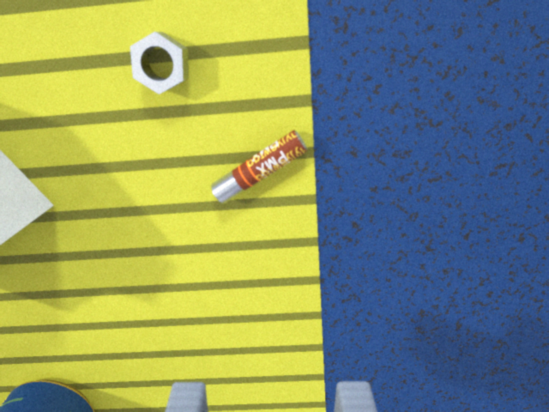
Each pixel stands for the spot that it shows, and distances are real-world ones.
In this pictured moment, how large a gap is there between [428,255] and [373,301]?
0.037 metres

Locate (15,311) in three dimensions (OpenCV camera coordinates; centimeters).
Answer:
(-14.0, 5.7, 21.1)

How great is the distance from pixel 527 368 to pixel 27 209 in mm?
268

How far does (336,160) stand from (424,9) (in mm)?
66

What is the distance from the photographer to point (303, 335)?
0.212m

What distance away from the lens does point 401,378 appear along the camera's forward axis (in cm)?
22.3

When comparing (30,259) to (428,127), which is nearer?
(428,127)

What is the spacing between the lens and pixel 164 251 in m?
0.193

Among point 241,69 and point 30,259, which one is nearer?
point 241,69

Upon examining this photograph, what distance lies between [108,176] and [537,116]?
0.614 ft

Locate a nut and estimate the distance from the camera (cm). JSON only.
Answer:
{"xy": [144, 65], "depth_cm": 15.2}

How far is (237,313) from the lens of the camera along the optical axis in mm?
207

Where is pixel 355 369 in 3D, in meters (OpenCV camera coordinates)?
(0.046, 0.093, 0.222)

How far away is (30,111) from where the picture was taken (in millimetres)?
167

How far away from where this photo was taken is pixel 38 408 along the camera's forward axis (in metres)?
0.211

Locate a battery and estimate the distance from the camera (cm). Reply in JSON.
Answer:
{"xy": [259, 166], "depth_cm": 16.3}

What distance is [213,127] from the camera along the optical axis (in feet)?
0.548

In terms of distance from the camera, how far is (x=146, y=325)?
0.212m

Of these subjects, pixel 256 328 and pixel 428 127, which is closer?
pixel 428 127
